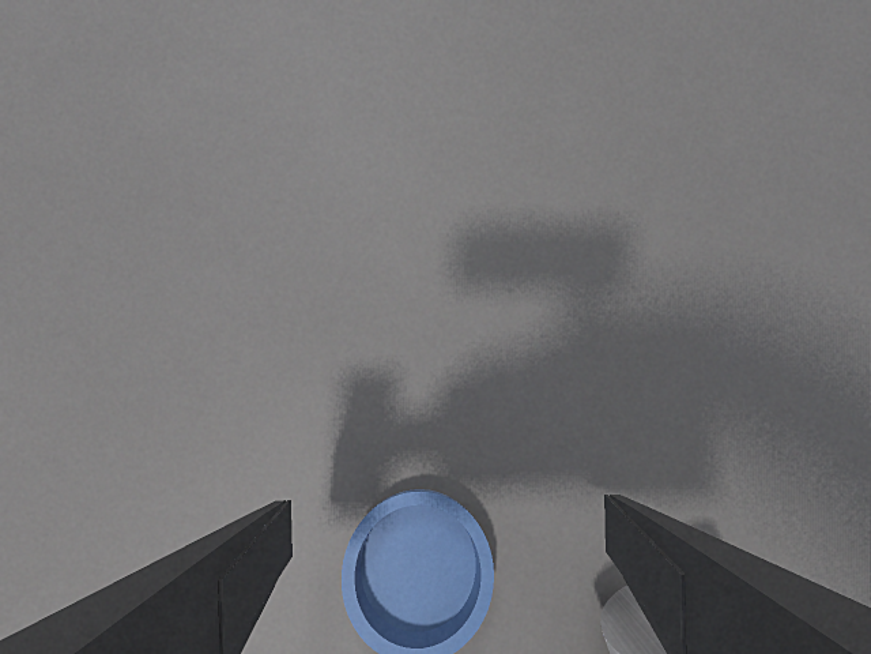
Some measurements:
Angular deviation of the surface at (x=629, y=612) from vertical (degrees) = 0
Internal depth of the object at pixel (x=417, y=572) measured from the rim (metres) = 0.008
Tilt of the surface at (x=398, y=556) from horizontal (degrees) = 0
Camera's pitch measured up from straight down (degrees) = 14
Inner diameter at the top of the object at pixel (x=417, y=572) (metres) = 0.043
